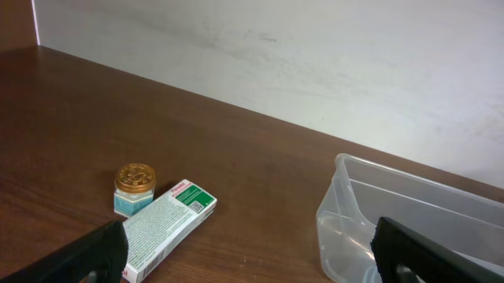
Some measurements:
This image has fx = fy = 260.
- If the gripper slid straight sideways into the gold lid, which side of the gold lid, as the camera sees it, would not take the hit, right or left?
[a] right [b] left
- b
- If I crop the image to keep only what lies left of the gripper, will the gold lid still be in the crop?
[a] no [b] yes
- b
